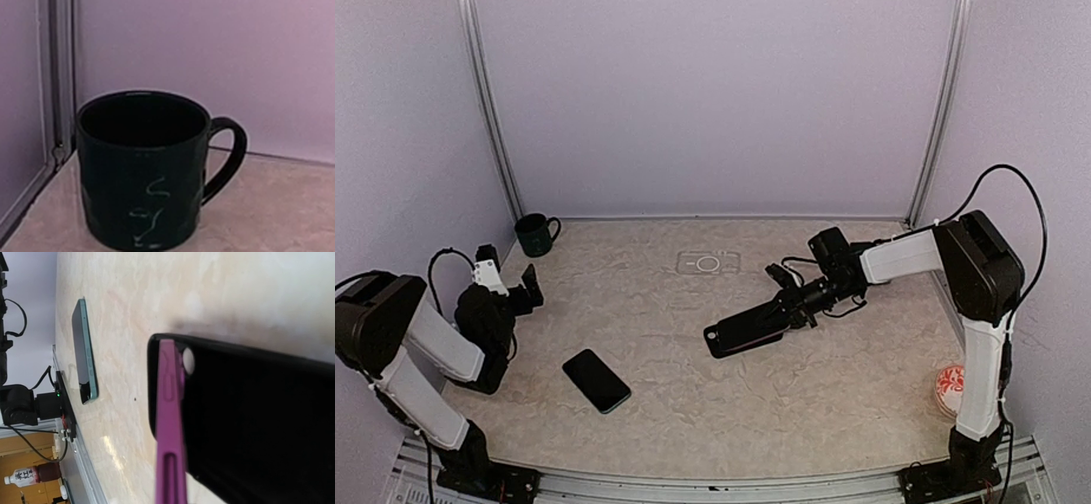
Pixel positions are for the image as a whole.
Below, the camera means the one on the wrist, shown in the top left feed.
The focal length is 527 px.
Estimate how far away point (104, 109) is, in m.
0.365
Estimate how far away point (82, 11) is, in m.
0.484
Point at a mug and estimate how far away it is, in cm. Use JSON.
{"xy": [143, 170], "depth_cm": 31.3}
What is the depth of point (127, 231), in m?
0.341
